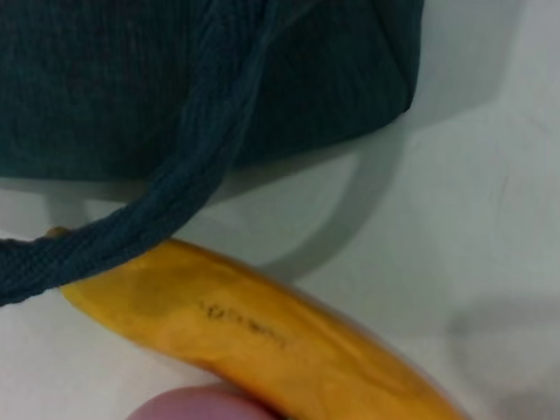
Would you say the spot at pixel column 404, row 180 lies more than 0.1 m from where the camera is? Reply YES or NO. YES
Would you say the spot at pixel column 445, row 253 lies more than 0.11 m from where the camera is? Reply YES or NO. YES
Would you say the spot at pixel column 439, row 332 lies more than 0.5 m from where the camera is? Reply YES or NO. NO
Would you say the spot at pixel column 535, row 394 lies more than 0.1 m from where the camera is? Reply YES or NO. YES
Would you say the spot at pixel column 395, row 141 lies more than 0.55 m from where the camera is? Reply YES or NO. NO
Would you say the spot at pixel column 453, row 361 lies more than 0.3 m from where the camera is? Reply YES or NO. NO
